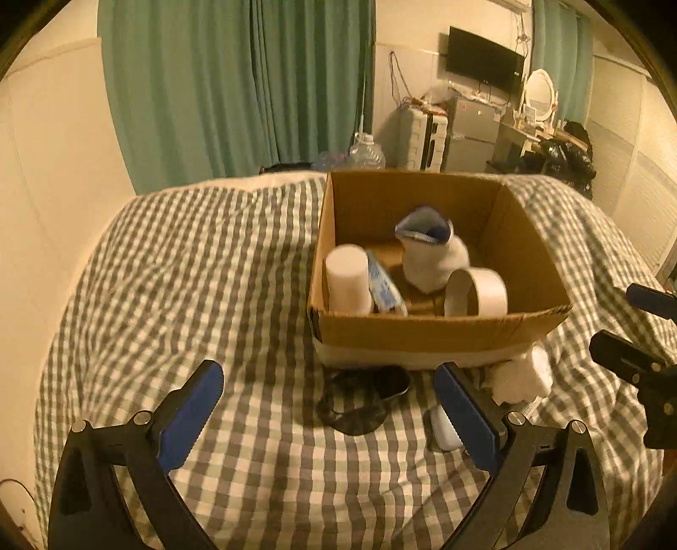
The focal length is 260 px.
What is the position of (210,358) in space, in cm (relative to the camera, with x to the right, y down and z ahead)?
(-12.1, 7.2, 23.2)

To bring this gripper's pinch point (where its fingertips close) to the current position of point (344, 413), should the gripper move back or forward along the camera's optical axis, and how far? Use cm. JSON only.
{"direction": "forward", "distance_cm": 7.3}

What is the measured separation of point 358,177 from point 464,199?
137mm

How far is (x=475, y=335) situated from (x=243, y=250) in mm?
294

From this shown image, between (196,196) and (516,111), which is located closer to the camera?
(196,196)

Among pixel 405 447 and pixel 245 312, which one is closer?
pixel 405 447

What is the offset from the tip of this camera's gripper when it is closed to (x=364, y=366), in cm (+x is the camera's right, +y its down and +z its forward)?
(2.8, 3.6, 9.0)

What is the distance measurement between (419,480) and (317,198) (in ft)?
1.332

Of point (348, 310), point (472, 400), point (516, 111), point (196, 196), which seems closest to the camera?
point (472, 400)

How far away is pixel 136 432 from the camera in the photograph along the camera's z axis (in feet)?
0.172

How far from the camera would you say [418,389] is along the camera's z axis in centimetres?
22.3

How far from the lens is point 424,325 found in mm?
158

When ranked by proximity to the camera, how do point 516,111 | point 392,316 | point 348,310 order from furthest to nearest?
point 516,111 → point 348,310 → point 392,316

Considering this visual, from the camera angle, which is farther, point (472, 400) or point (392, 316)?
point (392, 316)

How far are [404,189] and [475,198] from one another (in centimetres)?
9.4

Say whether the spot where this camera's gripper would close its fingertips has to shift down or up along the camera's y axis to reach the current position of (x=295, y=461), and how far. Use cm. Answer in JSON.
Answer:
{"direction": "down", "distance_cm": 10.5}

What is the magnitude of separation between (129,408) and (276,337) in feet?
0.535

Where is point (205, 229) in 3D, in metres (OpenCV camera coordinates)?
(-0.195, -0.086, 0.359)

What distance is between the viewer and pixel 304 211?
390mm

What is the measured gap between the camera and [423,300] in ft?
0.930

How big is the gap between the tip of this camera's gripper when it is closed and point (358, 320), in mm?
37

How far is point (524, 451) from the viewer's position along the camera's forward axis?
48 mm

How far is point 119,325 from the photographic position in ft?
0.767

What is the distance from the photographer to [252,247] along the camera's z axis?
0.340 m

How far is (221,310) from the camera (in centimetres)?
27.5

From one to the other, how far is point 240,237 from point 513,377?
372mm

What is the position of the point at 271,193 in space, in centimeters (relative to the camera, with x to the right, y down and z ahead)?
(-10.6, -15.8, 42.3)
